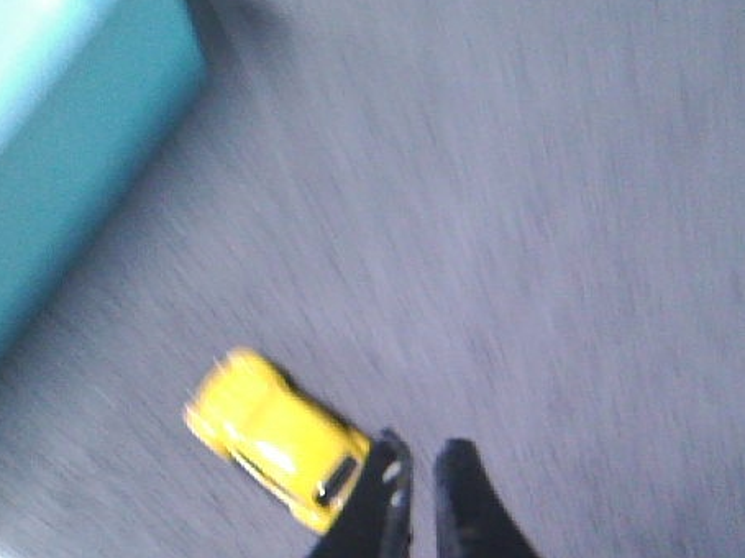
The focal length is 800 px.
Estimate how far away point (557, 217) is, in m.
0.458
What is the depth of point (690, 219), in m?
0.453
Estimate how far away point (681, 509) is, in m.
0.385
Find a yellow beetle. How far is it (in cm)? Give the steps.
Location: (248, 416)
Edges: (251, 473), (306, 401)
Span in pixels = sqrt((306 - 251)**2 + (473 - 401)**2) = 91 px
Real span ~ 4.1 cm
Distance = focal length * real span / span in pixels = 800 * 4.1 / 91 = 36.0 cm
